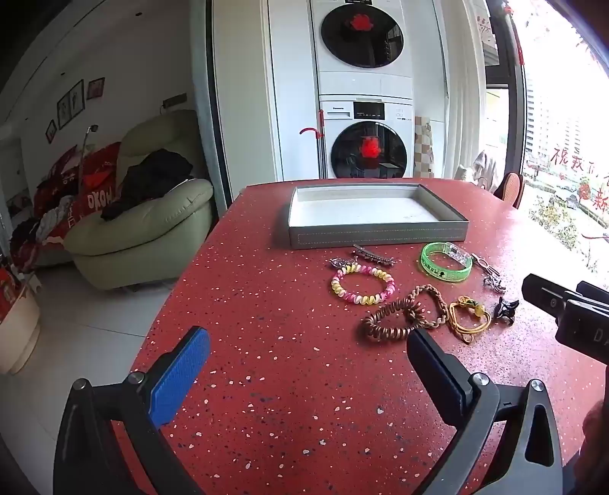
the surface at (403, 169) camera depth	1364 millimeters.
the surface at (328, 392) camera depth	162 millimeters.
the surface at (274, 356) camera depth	195 millimeters.
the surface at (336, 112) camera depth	1184 millimeters.
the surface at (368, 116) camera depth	1185 millimeters.
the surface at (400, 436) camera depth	122 millimeters.
